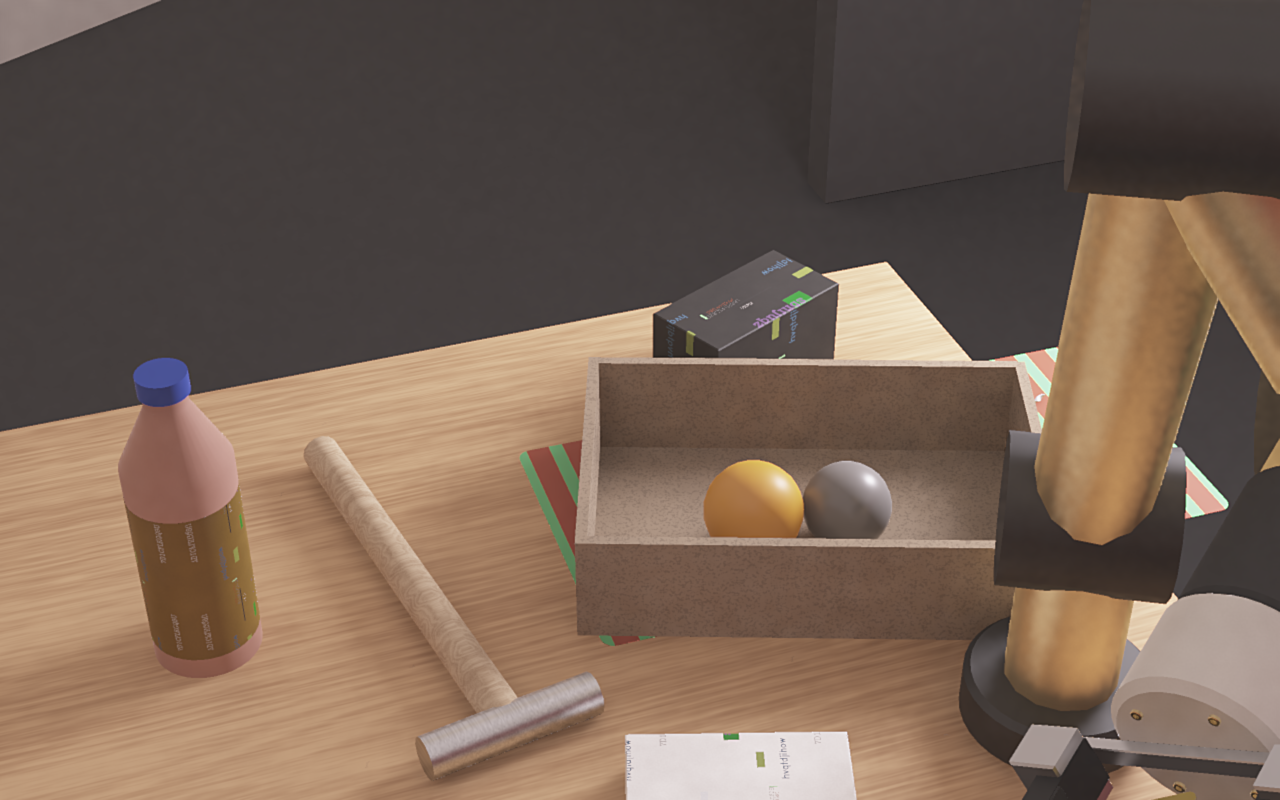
Comparing how far the spot at (1125,435) and the hammer at (450,638) are from the camera, the nearer is the spot at (1125,435).
The camera sees the bottle at (188,530) at a depth of 1109 mm.
Measured from the camera, the ball at (847,502) is 1230 mm away.
Comparing the spot at (770,364) and the spot at (82,339), the more distant object is the spot at (82,339).
In this photo, of the spot at (389,219) and the spot at (668,763), the more distant one is the spot at (389,219).
From where the picture was taken, the spot at (249,358) is about 2945 mm away.
